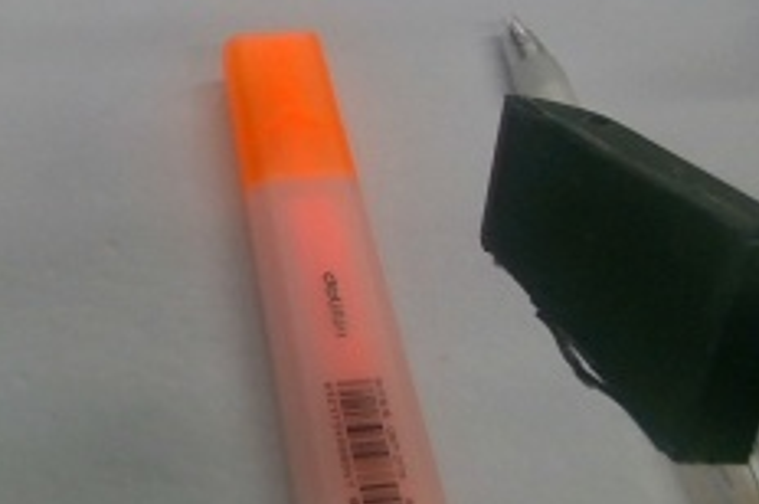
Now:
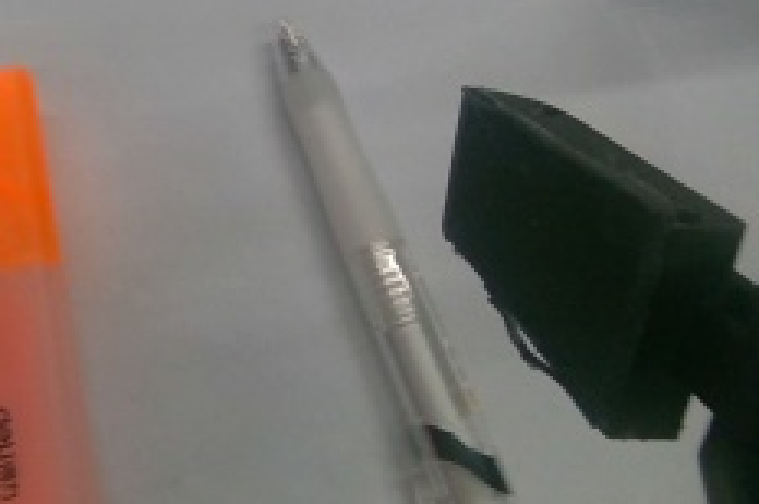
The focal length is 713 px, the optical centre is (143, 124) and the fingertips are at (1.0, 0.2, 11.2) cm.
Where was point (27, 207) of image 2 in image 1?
[326, 130]
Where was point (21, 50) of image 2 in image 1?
[302, 21]
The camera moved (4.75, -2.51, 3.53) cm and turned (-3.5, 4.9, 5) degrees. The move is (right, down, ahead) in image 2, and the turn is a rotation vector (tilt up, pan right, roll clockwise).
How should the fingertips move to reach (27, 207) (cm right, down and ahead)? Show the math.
Match in image 1: (326, 130)
Lens distortion: small
Without the rotation = (326, 130) rotated by (3.5, -4.9, -5) degrees = (261, 74)
Shift in x = 261 - 27 = 234 px
Pixels from centre = 261 - 143 = 118 px
Depth = (focal length × move right - pixels from centre × move ahead) / shift = (713 × 4.75 - 118 × 3.53) / 234 = (3386.75 - 416.54) / 234 = 2970.21 / 234 = 12.7 cm
Right of the camera = (x - centre x) × depth / focal length = (27 - 143) × 12.7 / 713 = -2.1 cm
Down from the camera = (y - centre y) × depth / focal length = (207 - 124) × 12.7 / 713 = 1.5 cm
From the fingertips = (right, down, depth) - fingertips = (-2.1, 1.5, 12.7) - (1.0, 0.2, 11.2) = (-3.1, 1.3, 1.5) cm
Between the fingers? maybe
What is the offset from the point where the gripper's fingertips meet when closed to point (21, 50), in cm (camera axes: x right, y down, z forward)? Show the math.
Match in image 1: (302, 21)
Lens distortion: small
Without the rotation = (302, 21) rotated by (3.5, -4.9, -5) degrees = (229, -33)
Shift in x = 229 - 21 = 208 px
Pixels from centre = 229 - 143 = 86 px
Depth = (focal length × move right - pixels from centre × move ahead) / shift = (713 × 4.75 - 86 × 3.53) / 208 = (3386.75 - 303.58) / 208 = 3083.17 / 208 = 14.8 cm
Right of the camera = (x - centre x) × depth / focal length = (21 - 143) × 14.8 / 713 = -2.5 cm
Down from the camera = (y - centre y) × depth / focal length = (50 - 124) × 14.8 / 713 = -1.5 cm
From the fingertips = (right, down, depth) - fingertips = (-2.5, -1.5, 14.8) - (1.0, 0.2, 11.2) = (-3.5, -1.7, 3.6) cm
Between the fingers? no
